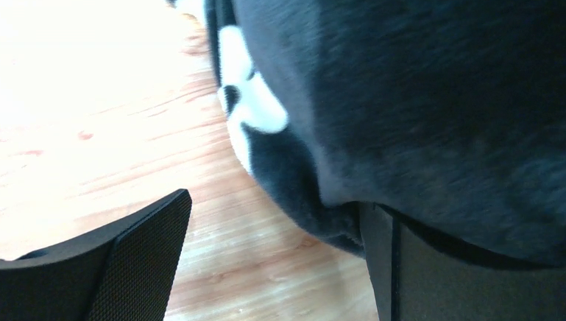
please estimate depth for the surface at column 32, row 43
The depth is 23.3 centimetres.
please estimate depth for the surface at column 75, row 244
The depth is 8.4 centimetres.
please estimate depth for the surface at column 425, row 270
The depth is 7.9 centimetres.
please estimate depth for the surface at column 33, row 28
The depth is 23.9 centimetres.
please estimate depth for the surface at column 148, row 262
The depth is 10.6 centimetres.
